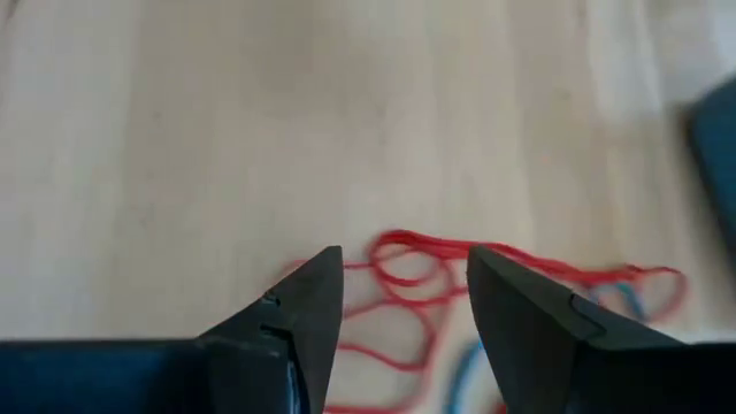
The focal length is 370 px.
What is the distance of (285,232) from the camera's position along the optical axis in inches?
6.61

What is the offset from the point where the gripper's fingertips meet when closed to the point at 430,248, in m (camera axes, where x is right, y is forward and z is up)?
(0.020, 0.068, -0.002)

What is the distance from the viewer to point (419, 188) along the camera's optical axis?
0.181m

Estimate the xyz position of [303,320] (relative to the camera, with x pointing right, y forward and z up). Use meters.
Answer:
(-0.011, 0.065, -0.020)

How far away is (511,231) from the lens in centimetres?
18.5

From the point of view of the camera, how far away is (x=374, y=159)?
180 mm

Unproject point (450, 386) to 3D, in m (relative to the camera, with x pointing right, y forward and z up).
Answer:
(0.038, 0.167, -0.081)

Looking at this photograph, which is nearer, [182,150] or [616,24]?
[182,150]

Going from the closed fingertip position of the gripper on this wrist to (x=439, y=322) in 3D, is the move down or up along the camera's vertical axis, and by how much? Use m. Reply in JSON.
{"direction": "down", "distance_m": 0.035}

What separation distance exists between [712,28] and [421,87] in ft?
0.661

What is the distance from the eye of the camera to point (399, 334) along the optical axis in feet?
0.550

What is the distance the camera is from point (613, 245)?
0.192 metres

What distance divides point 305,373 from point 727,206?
252 millimetres

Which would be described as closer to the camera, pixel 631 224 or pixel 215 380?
pixel 215 380

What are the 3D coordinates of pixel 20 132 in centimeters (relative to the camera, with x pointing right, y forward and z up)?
(-15.0, 16.1, 3.2)

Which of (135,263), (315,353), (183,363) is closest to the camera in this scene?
(183,363)

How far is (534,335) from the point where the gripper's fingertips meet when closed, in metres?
0.044

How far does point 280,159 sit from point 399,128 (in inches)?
2.37

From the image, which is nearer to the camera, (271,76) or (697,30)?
(271,76)

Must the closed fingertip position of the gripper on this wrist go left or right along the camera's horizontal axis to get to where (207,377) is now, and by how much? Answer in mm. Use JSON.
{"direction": "left", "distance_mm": 26}

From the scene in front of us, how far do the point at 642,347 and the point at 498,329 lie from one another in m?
0.037

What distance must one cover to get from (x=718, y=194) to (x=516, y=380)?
213 millimetres

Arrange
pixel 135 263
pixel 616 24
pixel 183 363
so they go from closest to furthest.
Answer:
pixel 183 363 < pixel 135 263 < pixel 616 24

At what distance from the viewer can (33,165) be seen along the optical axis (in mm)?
159

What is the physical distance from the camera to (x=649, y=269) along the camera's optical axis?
0.192 meters

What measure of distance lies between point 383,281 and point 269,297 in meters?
0.103

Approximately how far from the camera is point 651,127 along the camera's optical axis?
21.1cm
